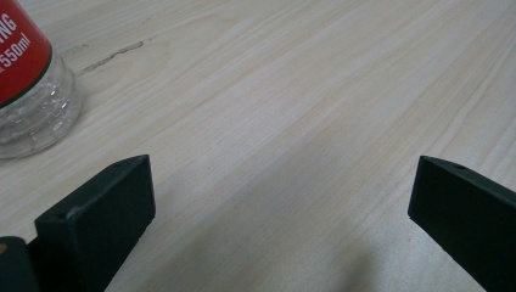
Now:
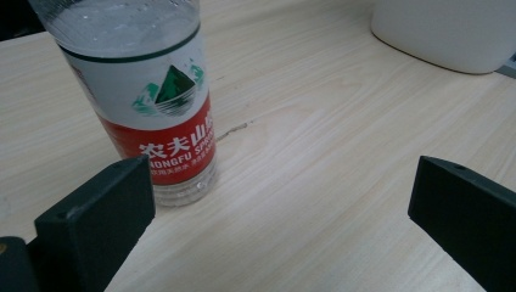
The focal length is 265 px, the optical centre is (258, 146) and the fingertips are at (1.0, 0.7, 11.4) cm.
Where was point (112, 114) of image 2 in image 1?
out of view
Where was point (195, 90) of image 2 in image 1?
out of view
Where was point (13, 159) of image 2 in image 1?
out of view
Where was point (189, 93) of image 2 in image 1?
out of view
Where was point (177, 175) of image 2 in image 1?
out of view
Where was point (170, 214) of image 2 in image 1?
[6, 169]
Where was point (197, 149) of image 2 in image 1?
out of view
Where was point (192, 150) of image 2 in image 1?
out of view
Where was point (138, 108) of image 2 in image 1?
out of view
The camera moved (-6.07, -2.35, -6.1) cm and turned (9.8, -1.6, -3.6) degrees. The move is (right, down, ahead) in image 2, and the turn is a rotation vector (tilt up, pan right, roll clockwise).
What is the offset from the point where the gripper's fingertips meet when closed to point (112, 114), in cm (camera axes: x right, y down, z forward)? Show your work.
Match in image 1: out of view, so can't triangulate
Estimated depth ≈ 12.3 cm
Right of the camera = (x - centre x) · depth / focal length = (112 - 258) · 12.3 / 265 = -6.8 cm
Down from the camera = (y - centre y) · depth / focal length = (114 - 146) · 12.3 / 265 = -1.5 cm
Offset = (right, down, depth) - fingertips = (-6.8, -1.5, 12.3) - (1.0, 0.7, 11.4) = (-7.8, -2.2, 0.9) cm
Between the fingers? no
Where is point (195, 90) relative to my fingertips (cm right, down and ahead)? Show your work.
Match in image 1: out of view, so can't triangulate
Estimated depth ≈ 13.1 cm
Right of the camera = (x - centre x) · depth / focal length = (195 - 258) · 13.1 / 265 = -3.1 cm
Down from the camera = (y - centre y) · depth / focal length = (90 - 146) · 13.1 / 265 = -2.8 cm
Offset = (right, down, depth) - fingertips = (-3.1, -2.8, 13.1) - (1.0, 0.7, 11.4) = (-4.1, -3.5, 1.7) cm
Between the fingers? no
